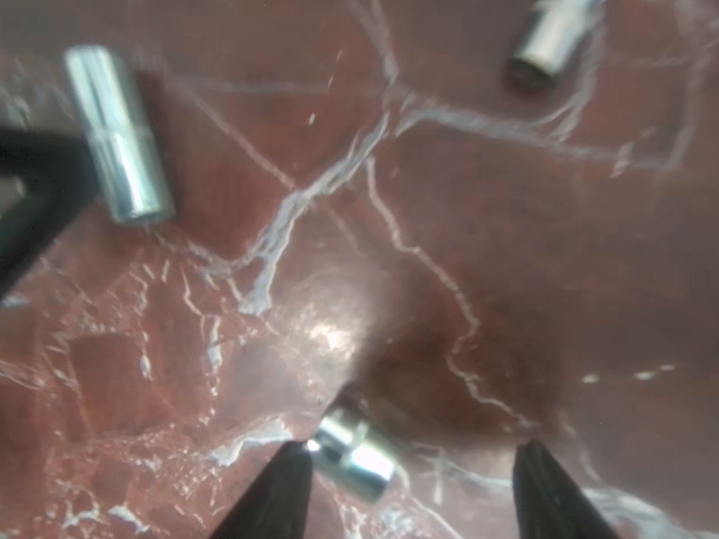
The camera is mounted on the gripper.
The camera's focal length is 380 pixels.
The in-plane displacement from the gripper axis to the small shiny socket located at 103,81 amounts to 9.2cm to the left and 7.7cm up.
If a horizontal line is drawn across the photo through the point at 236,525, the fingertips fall above it.
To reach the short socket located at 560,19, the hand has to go right.
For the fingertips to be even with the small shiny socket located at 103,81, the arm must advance 5.8cm.
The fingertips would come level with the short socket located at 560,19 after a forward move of 5.0cm.
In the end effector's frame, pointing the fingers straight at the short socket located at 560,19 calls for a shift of 3.8cm to the right and 9.2cm up.
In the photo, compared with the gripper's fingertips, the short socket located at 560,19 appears higher.
